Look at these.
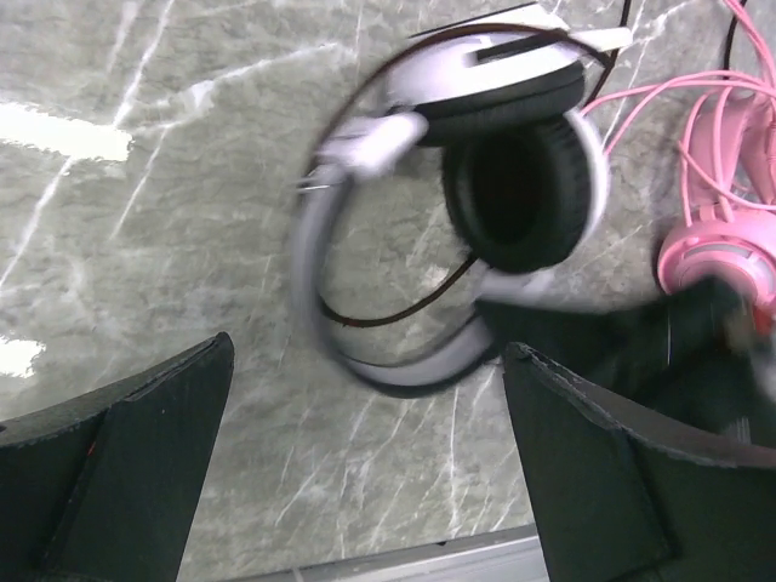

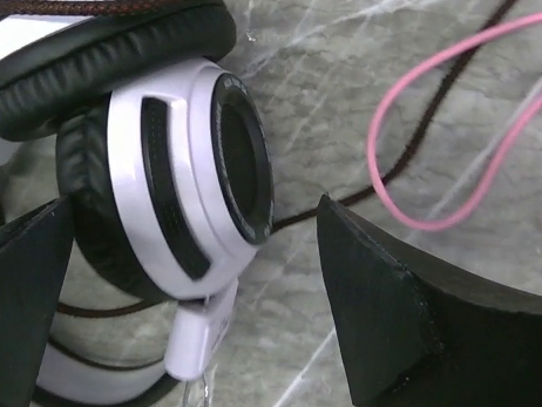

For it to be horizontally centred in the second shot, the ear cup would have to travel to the right.
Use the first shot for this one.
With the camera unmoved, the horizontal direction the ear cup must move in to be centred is left.
